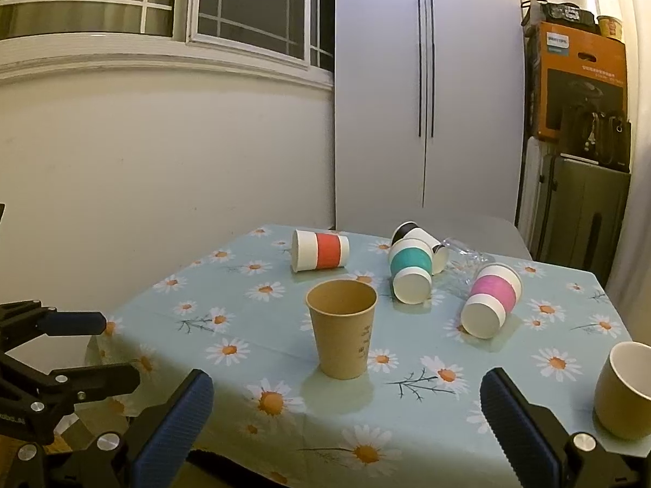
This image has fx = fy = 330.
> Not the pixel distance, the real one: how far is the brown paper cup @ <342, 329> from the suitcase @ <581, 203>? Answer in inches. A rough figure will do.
It comes to 44 in.
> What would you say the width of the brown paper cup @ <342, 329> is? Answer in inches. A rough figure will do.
Roughly 2 in.
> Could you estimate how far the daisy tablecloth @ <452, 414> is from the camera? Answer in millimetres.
Estimated at 284 mm.
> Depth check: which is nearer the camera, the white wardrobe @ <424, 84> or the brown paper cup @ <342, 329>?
The brown paper cup is nearer the lens.
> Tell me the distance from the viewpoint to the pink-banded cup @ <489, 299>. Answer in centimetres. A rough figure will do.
Its depth is about 37 cm.
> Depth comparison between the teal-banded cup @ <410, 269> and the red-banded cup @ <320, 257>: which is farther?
The red-banded cup is the more distant one.
